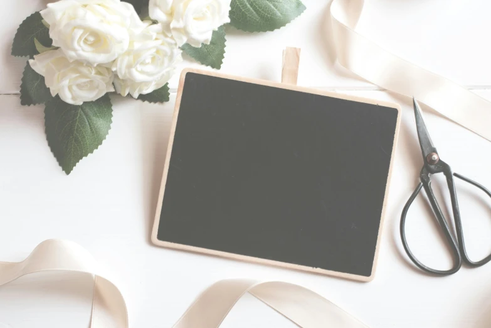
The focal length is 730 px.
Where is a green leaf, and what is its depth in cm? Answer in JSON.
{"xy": [76, 129], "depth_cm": 48.1}
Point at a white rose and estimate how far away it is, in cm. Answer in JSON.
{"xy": [72, 77], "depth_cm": 45.3}
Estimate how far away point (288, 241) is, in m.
0.483
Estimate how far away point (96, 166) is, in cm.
49.4
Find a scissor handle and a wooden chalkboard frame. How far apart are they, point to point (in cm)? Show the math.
Scissor handle: pixel (442, 225), depth ≈ 48.9 cm
Wooden chalkboard frame: pixel (256, 259), depth ≈ 48.2 cm
Difference across the image ≈ 12.6 cm
Depth difference = 48.9 - 48.2 = 0.7 cm
Distance = sqrt(difference across the image^2 + depth difference^2) = sqrt(12.6^2 + 0.7^2) = 12.6 cm
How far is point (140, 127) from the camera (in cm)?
49.9
